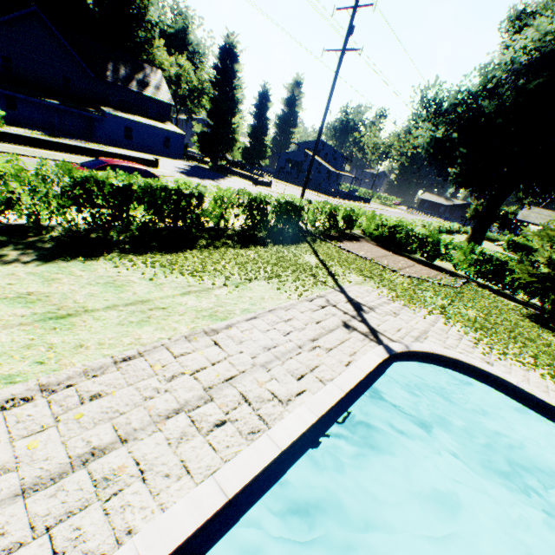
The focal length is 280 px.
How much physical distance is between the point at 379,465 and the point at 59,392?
23.7 ft

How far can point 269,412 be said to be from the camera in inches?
157

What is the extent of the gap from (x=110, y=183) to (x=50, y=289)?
3765mm

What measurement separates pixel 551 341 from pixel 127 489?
12923mm

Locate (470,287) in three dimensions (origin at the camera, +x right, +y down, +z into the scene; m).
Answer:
(9.65, 0.50, 13.88)

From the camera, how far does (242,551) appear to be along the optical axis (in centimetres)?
449

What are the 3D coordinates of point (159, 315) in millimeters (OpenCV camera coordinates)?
(-2306, 735, 5406)

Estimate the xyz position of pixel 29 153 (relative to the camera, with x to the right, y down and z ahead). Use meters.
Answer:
(-14.21, -7.07, 15.88)

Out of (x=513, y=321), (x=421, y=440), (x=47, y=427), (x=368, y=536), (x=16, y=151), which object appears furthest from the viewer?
(x=16, y=151)

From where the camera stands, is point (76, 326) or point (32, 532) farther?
point (76, 326)

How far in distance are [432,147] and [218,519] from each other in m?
37.6

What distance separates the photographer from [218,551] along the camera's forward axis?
3.52 m

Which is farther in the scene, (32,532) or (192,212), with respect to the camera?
(192,212)

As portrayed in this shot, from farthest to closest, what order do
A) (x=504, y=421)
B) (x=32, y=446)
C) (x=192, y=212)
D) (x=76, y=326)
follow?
(x=192, y=212)
(x=504, y=421)
(x=76, y=326)
(x=32, y=446)

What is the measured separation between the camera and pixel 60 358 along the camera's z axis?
12.8ft

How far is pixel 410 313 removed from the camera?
879 cm

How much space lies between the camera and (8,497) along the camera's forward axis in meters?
2.45

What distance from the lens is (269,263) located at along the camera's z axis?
31.5 feet

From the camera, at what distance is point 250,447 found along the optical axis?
11.1ft

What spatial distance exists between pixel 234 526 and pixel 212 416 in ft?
4.61

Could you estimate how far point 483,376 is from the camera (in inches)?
266

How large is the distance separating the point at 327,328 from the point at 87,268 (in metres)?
5.70

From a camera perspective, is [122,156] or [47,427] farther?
[122,156]
